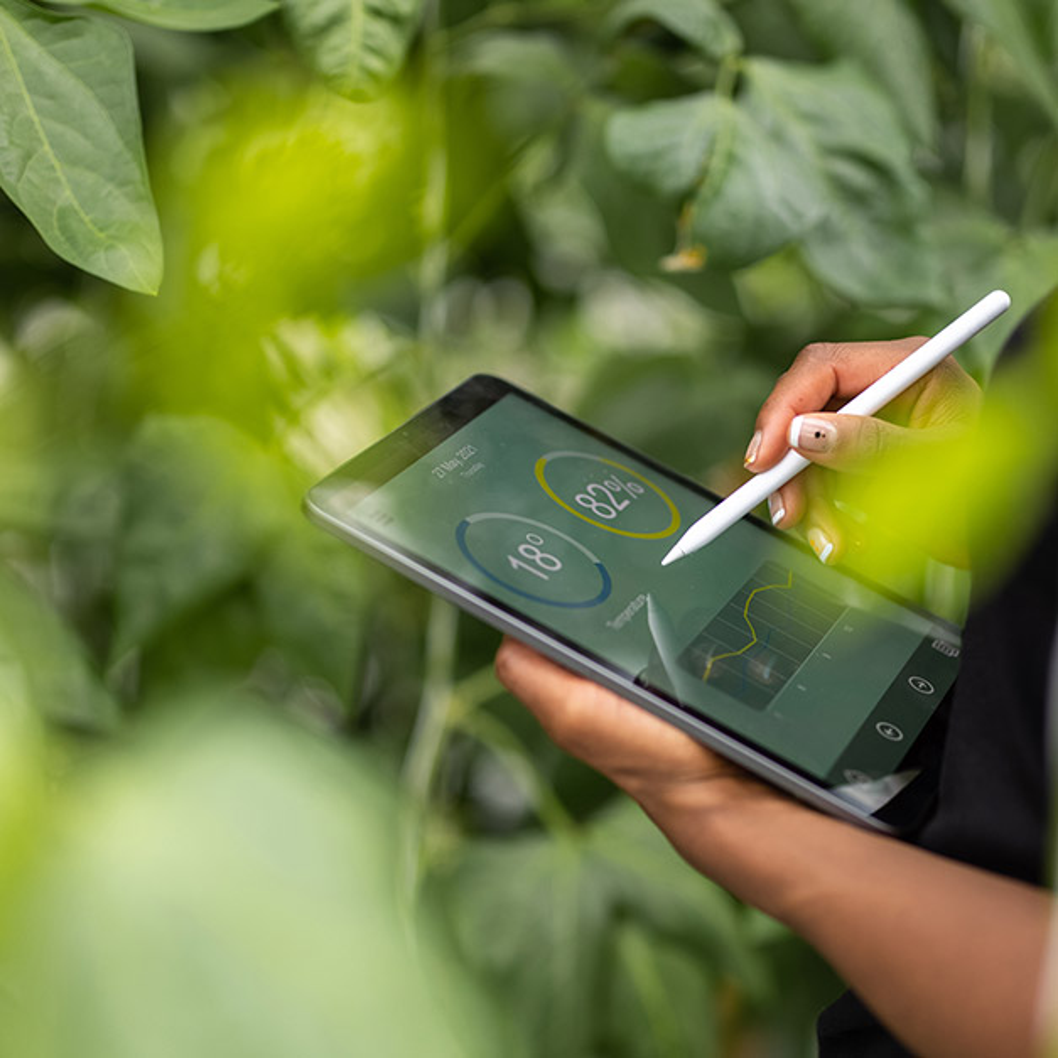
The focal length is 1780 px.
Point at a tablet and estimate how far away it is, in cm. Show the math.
Pixel: (650, 620)
Endpoints: (372, 448), (939, 746)
Apparent size = sqrt((939 - 372)^2 + (746 - 448)^2) = 641 px
True size: about 23.5 cm
Distance from the camera = focal length * true size / apparent size = 1780 * 23.5 / 641 = 65.3 cm
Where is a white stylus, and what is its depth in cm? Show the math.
Pixel: (854, 405)
Endpoints: (662, 564), (1006, 294)
Apparent size = sqrt((1006 - 662)^2 + (564 - 294)^2) = 437 px
True size: about 15.2 cm
Distance from the camera = focal length * true size / apparent size = 1780 * 15.2 / 437 = 61.9 cm
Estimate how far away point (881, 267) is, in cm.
72.9
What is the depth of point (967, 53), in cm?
84.9
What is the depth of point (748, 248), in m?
0.687
